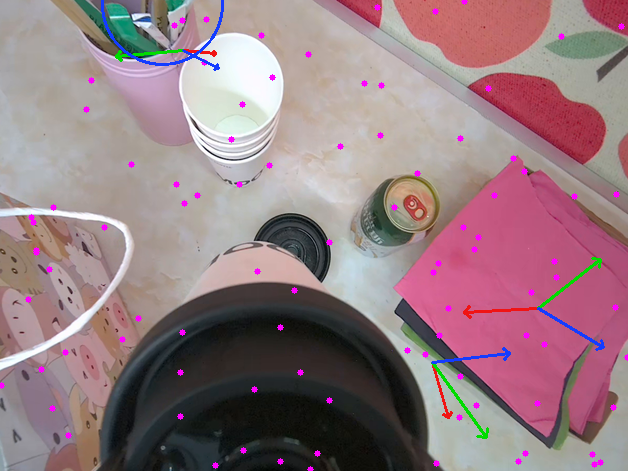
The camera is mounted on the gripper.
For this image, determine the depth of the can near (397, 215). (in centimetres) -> 34.7 cm
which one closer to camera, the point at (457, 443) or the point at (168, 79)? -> the point at (168, 79)
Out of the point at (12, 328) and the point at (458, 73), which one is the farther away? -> the point at (458, 73)
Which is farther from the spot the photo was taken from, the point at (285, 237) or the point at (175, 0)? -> the point at (285, 237)
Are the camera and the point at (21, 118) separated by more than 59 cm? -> no
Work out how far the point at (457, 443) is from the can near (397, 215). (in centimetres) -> 27.6 cm
